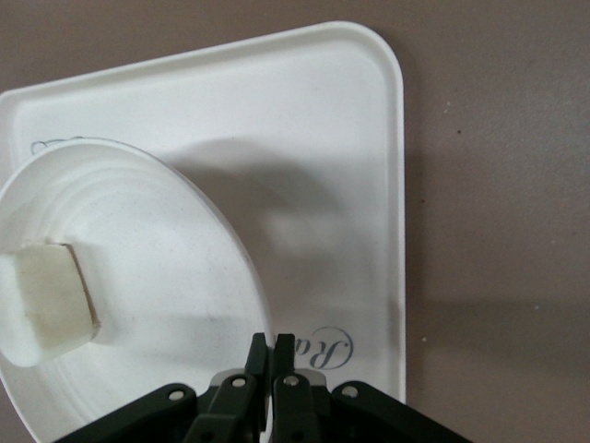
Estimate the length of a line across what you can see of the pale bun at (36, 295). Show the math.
Actual size ≈ 5.7 cm
Edge pixels: (22, 249), (55, 357)
Size in the image = √((55 − 22)² + (357 − 249)²) = 113 px
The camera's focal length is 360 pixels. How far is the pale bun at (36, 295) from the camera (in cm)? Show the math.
Depth = focal length × actual size ÷ size in the image = 360 × 5.7 ÷ 113 = 18.2 cm
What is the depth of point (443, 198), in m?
0.171
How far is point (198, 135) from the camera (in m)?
0.211
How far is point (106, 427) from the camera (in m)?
0.095
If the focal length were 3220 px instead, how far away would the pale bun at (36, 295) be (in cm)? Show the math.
Depth = focal length × actual size ÷ size in the image = 3220 × 5.7 ÷ 113 = 162.4 cm
